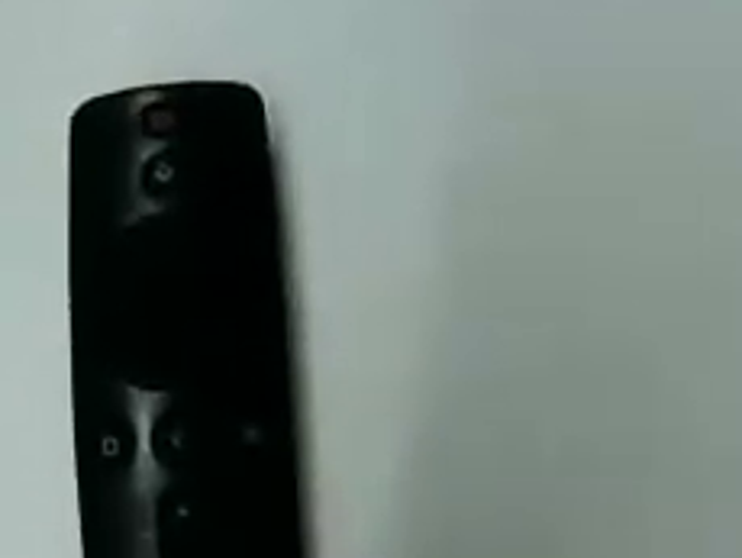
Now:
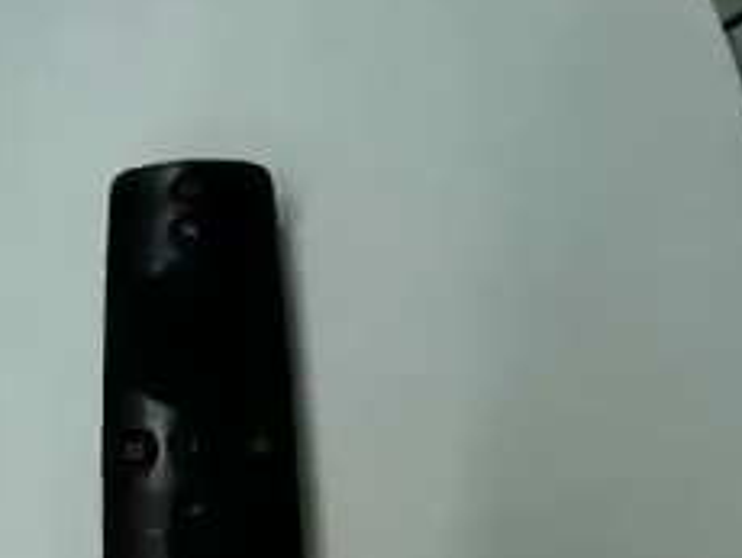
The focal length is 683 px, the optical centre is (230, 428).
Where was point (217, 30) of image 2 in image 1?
[673, 40]
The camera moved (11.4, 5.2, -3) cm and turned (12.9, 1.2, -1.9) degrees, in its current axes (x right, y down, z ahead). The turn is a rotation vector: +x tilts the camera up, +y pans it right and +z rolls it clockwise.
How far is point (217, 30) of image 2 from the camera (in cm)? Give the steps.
In image 1: (673, 40)
Lens distortion: too large to triangulate
Depth ≈ 17.4 cm
